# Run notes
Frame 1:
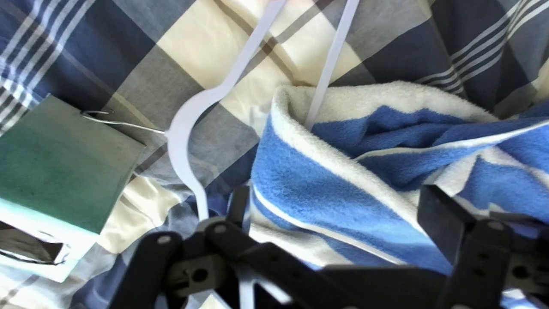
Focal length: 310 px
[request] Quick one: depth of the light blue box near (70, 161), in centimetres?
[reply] Roughly 29.5 cm.
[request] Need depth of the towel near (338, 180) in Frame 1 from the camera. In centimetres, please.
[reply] Roughly 32.3 cm.
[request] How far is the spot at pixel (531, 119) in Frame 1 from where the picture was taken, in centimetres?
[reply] Roughly 31.4 cm.
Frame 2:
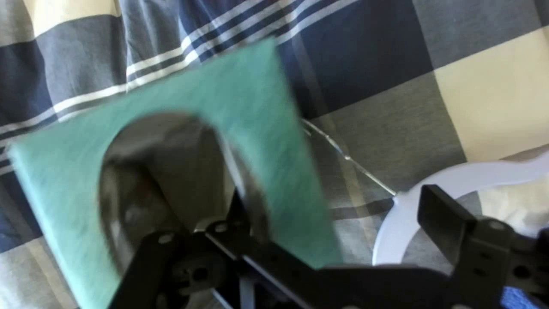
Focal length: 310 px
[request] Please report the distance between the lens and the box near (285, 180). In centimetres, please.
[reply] Roughly 14.1 cm.
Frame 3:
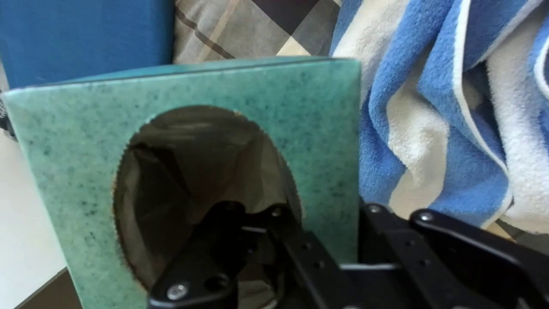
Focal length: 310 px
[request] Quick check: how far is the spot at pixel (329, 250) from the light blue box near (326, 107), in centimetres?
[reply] Roughly 4.5 cm.
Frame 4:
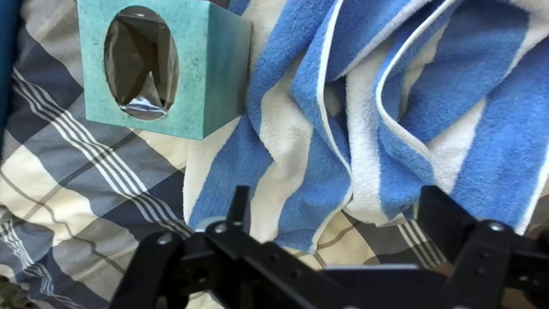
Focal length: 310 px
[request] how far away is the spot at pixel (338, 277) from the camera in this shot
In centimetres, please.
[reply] Roughly 9.3 cm.
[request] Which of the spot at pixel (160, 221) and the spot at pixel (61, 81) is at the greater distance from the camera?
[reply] The spot at pixel (160, 221).
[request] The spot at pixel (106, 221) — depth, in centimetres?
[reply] Roughly 51.9 cm.
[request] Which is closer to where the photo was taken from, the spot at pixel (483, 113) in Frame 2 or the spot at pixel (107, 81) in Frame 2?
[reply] The spot at pixel (483, 113) in Frame 2.
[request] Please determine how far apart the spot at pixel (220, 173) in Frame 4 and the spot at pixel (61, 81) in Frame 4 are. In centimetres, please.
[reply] Roughly 23.9 cm.
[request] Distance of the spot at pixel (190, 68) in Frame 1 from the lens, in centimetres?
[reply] Roughly 32.4 cm.
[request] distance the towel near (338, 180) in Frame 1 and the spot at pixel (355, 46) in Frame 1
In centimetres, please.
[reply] Roughly 13.9 cm.
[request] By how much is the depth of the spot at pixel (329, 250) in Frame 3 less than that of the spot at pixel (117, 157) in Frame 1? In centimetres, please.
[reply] 23.6 cm.
